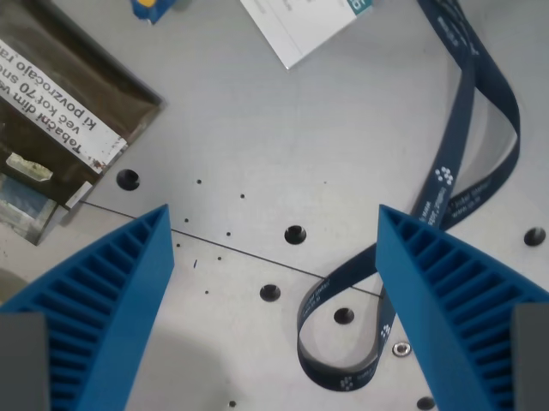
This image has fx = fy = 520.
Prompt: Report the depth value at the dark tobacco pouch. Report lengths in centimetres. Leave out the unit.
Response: 37.9

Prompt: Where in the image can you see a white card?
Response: (300, 26)

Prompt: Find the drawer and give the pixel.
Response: not in the image

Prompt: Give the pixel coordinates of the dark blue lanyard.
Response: (446, 184)

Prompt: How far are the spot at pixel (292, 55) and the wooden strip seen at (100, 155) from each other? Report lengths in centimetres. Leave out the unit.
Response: no wooden strip in view

